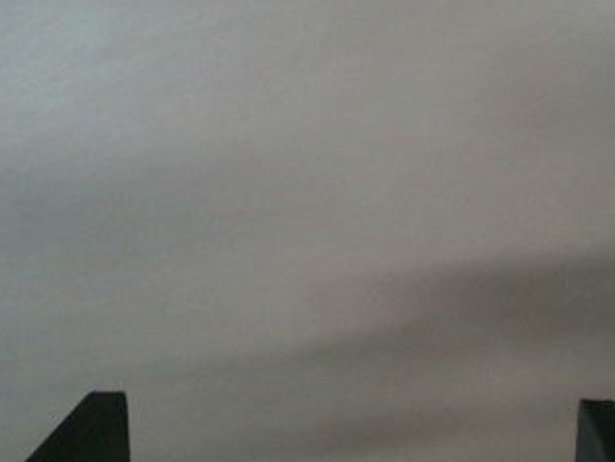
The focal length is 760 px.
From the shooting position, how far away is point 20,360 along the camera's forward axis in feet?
0.912

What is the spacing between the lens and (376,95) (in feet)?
0.758

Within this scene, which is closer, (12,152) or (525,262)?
(525,262)

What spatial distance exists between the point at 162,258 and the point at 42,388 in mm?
65

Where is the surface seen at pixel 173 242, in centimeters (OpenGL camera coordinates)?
(-4.3, -0.3, -25.6)

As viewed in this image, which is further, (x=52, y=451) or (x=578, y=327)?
(x=578, y=327)

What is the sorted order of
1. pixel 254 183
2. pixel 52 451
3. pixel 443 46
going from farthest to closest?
pixel 254 183 → pixel 443 46 → pixel 52 451

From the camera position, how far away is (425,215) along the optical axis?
23.7cm

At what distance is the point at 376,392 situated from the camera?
255 mm

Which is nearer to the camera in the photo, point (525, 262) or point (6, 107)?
point (525, 262)

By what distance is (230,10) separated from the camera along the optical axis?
9.21 inches

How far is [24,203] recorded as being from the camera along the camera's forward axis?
10.37 inches

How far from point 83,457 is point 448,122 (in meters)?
0.140

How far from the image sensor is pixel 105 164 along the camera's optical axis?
0.254 m

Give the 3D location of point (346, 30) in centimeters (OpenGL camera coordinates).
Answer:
(1.2, 6.1, -22.8)

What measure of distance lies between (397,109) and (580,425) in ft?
0.383

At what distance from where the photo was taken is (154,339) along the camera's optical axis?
266mm

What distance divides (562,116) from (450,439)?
4.38 inches

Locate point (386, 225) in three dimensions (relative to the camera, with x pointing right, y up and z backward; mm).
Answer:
(25, 2, -240)

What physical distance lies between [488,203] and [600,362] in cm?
6.3

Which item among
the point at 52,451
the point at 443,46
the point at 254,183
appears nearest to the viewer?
the point at 52,451

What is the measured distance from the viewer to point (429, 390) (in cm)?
25.1

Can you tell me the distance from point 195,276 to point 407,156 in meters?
0.080
